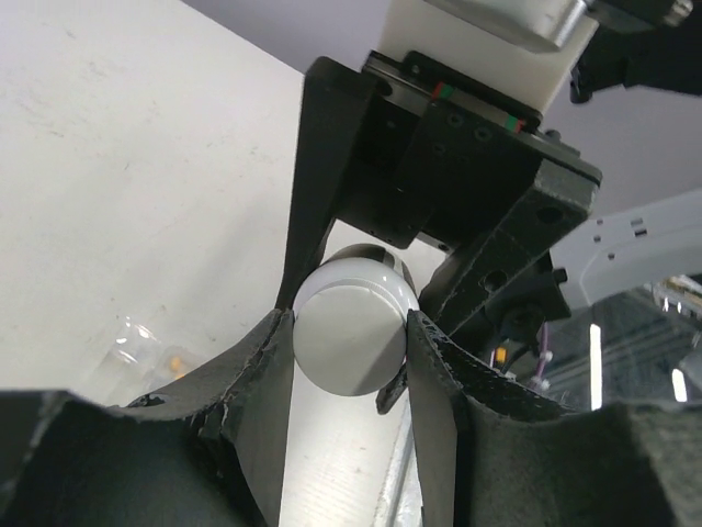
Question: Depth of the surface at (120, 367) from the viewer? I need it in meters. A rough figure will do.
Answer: About 0.33m

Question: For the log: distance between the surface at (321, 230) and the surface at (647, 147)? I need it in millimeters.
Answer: About 604mm

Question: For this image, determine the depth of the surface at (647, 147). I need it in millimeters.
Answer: About 577mm

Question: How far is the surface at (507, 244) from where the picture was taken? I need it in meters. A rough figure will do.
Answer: About 0.15m

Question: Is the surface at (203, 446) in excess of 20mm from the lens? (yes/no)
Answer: Yes

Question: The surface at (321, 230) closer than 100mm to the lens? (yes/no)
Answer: No

